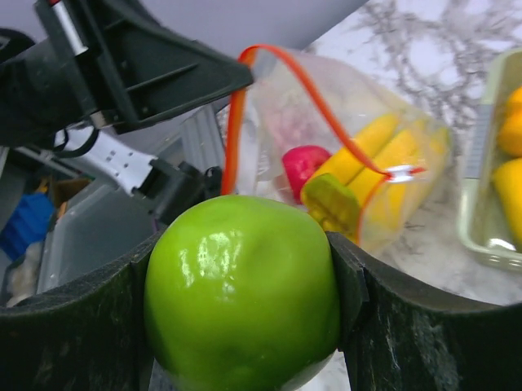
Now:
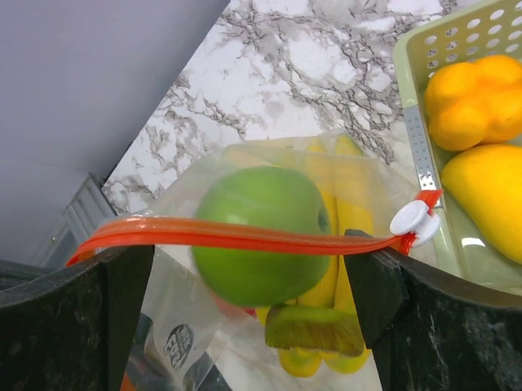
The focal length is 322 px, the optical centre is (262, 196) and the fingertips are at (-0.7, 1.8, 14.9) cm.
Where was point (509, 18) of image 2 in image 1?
out of view
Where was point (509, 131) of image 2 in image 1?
out of view
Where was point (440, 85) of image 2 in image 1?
[516, 95]
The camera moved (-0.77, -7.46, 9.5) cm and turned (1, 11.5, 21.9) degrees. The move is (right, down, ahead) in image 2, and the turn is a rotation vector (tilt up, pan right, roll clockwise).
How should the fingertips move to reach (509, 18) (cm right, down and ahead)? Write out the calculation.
In image 1: out of view, so can't triangulate
Depth by eye ≈ 23.6 cm
Right of the camera ≈ 18.3 cm
Down from the camera ≈ -13.3 cm
From the fingertips = (right, down, depth) − fingertips = (18.3, -13.3, 23.6) − (-0.7, 1.8, 14.9) = (19.0, -15.1, 8.7) cm
Between the fingers? no
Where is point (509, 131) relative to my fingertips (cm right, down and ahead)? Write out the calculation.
In image 1: out of view, so can't triangulate
Depth by eye ≈ 21.8 cm
Right of the camera ≈ 17.0 cm
Down from the camera ≈ -4.5 cm
From the fingertips = (right, down, depth) − fingertips = (17.0, -4.5, 21.8) − (-0.7, 1.8, 14.9) = (17.7, -6.3, 6.9) cm
Between the fingers? no
